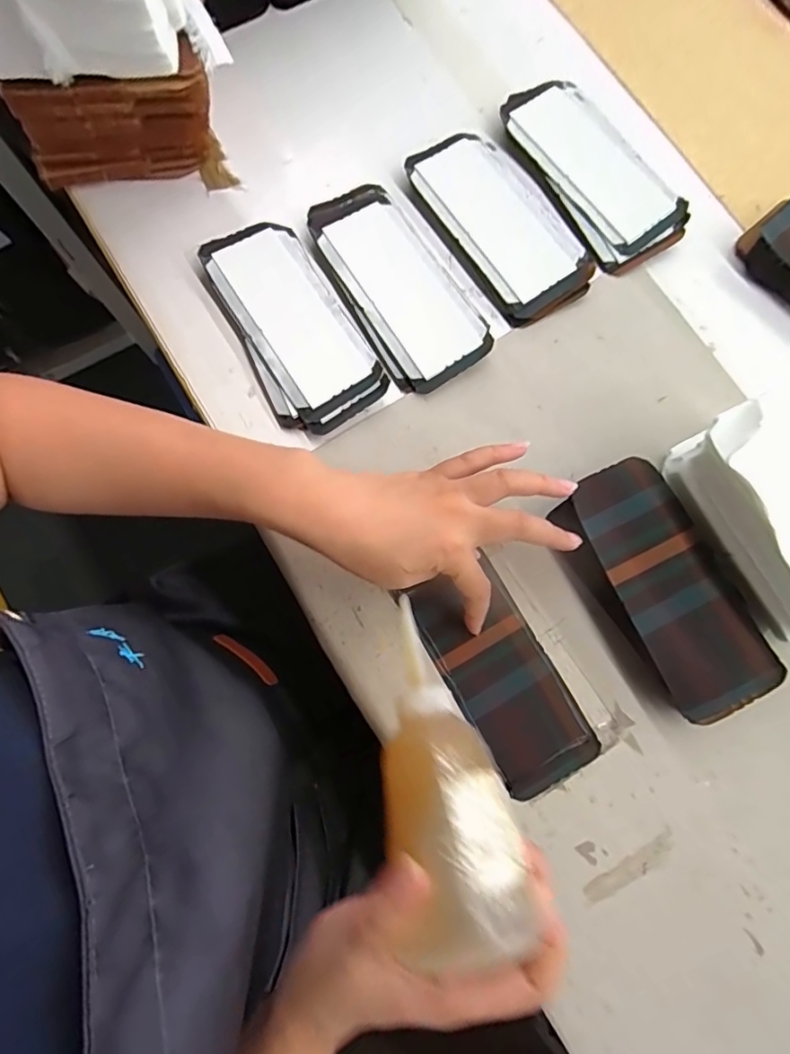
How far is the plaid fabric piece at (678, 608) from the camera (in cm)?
36.1
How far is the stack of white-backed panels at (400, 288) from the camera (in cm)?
42.7
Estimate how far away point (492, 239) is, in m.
0.434
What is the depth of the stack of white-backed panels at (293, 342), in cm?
41.5
